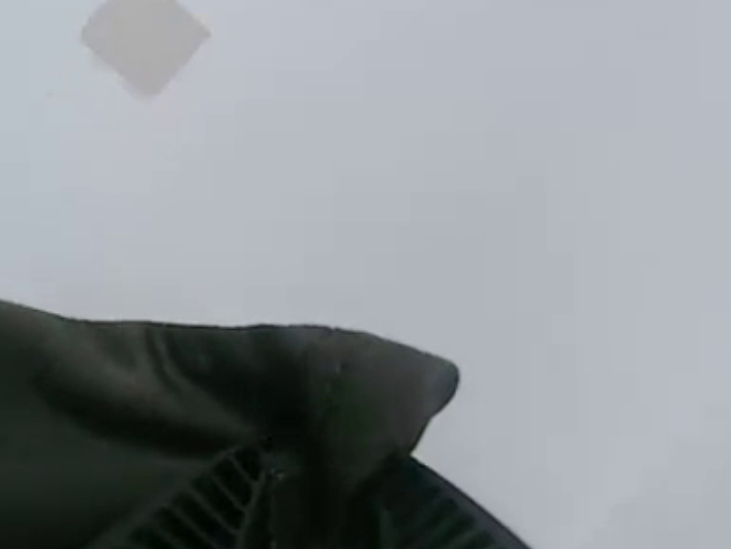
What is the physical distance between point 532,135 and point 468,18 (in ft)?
0.285

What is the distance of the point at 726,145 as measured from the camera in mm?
572

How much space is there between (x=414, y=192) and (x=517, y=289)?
100mm

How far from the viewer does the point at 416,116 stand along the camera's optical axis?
566 millimetres

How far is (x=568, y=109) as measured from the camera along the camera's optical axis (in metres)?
0.562

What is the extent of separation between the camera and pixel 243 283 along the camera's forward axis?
58.3 centimetres

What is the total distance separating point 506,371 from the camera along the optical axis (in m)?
0.618

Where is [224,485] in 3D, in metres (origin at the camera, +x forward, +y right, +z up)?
(0.111, -0.018, -0.027)

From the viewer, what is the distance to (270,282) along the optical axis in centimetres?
58.5

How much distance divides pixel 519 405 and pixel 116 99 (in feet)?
1.141

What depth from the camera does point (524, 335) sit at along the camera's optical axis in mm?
611

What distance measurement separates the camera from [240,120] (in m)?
0.559

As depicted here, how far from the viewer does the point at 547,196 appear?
0.580 meters

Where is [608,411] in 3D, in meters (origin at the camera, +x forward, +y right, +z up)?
(0.626, 0.176, -0.099)

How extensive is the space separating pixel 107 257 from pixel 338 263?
15.4cm

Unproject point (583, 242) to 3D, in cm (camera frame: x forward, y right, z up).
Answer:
(58.8, 14.9, 2.2)

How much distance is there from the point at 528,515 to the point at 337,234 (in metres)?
0.260

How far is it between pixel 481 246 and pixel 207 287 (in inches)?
7.42
